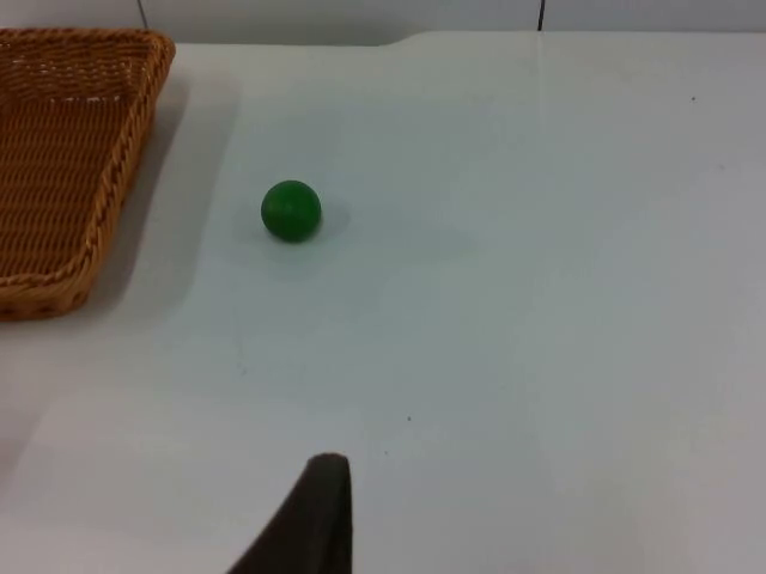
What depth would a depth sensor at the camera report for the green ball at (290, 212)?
The camera sees the green ball at (290, 212) at a depth of 52.6 cm.
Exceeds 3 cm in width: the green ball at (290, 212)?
yes
